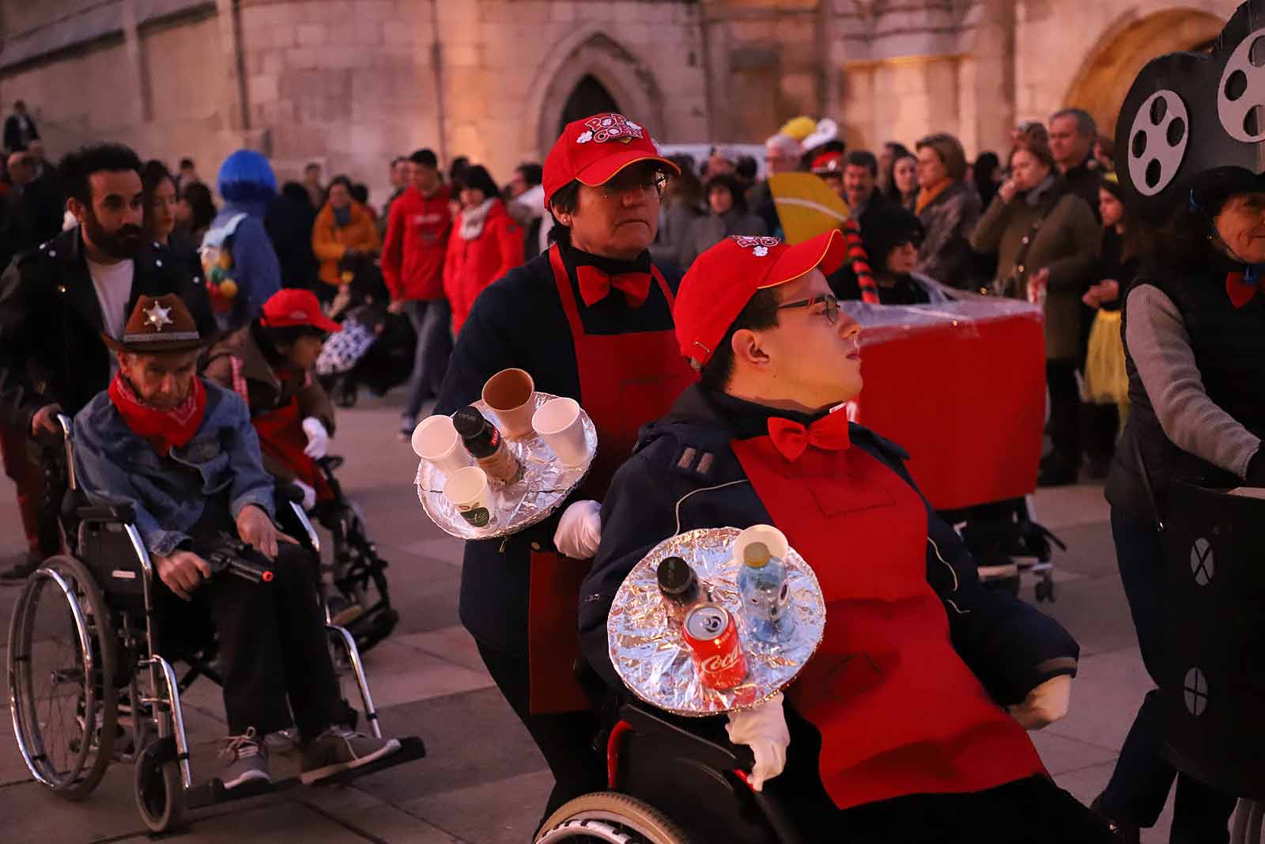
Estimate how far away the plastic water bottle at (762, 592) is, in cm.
253.5
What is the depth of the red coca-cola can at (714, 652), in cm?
249.0
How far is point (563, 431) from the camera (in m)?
3.176
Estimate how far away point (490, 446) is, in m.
3.111
